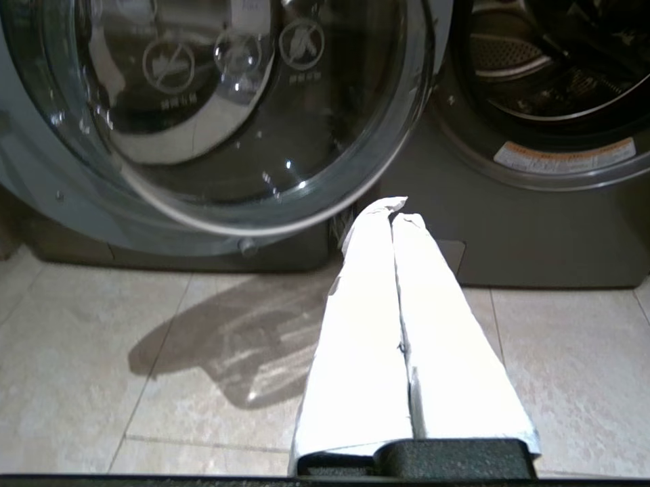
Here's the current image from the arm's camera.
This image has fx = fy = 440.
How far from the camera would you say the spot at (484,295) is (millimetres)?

983 mm

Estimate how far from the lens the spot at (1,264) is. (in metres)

1.047 m

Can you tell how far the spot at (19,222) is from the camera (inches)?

37.3 in

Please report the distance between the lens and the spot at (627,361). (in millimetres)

859 mm

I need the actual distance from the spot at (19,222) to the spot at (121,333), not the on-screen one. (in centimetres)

31.8 cm

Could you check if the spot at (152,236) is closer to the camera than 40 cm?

nope

